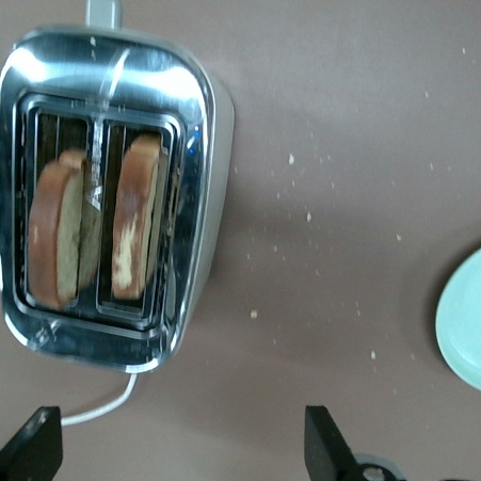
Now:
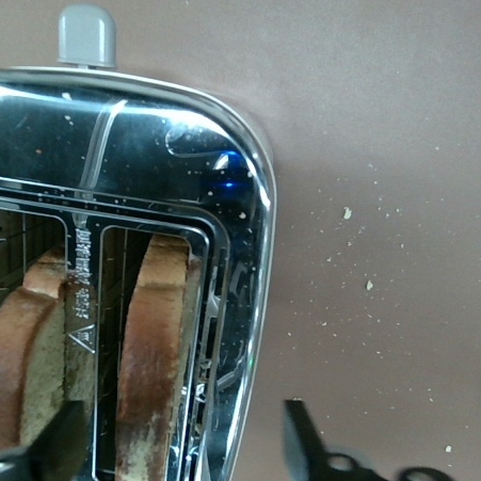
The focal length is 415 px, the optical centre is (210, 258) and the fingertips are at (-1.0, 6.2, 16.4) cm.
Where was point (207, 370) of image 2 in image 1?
[172, 221]
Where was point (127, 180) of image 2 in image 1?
[126, 94]
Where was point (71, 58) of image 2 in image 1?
[94, 25]
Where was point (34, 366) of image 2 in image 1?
[66, 200]
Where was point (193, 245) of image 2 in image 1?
[164, 139]
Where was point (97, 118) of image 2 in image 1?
[110, 56]
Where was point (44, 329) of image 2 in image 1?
[72, 180]
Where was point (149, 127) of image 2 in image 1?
[142, 62]
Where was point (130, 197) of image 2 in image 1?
[127, 105]
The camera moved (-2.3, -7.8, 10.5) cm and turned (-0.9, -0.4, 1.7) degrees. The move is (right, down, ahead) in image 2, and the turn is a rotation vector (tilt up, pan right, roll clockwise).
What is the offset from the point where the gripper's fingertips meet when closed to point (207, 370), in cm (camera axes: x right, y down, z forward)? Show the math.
In image 1: (172, 221)
Lens distortion: small
With the camera's turn undone = (172, 221) rotated by (0.9, 0.4, -1.7) degrees = (174, 216)
Parallax in y = 216 − 370 = -154 px
Pixels from centre = 216 − 258 = -42 px
Depth = (focal length × move down − pixels from centre × move ahead) / parallax = (415 × (-7.8) − (-42) × 10.5) / (-154) = (-3237 − (-441)) / (-154) = -2796 / (-154) = 18.2 cm
Right of the camera = (x − centre x) × depth / focal length = (207 − 210) × 18.2 / 415 = -0.1 cm
Down from the camera = (y − centre y) × depth / focal length = (370 − 258) × 18.2 / 415 = 4.9 cm
Offset = (right, down, depth) − fingertips = (-0.1, 4.9, 18.2) − (-1.0, 6.2, 16.4) = (0.9, -1.3, 1.8) cm
Between the fingers? no
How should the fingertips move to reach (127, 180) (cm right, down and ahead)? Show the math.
In image 1: (126, 94)
Lens distortion: small
With the camera's turn undone = (126, 94) rotated by (0.9, 0.4, -1.7) degrees = (124, 89)
Parallax in y = 89 − 180 = -91 px
Pixels from centre = 89 − 258 = -169 px
Depth = (focal length × move down − pixels from centre × move ahead) / parallax = (415 × (-7.8) − (-169) × 10.5) / (-91) = (-3237 − (-1774.5)) / (-91) = -1462.5 / (-91) = 16.1 cm
Right of the camera = (x − centre x) × depth / focal length = (127 − 210) × 16.1 / 415 = -3.2 cm
Down from the camera = (y − centre y) × depth / focal length = (180 − 258) × 16.1 / 415 = -3.0 cm
Offset = (right, down, depth) − fingertips = (-3.2, -3.0, 16.1) − (-1.0, 6.2, 16.4) = (-2.2, -9.2, -0.3) cm
Between the fingers? no
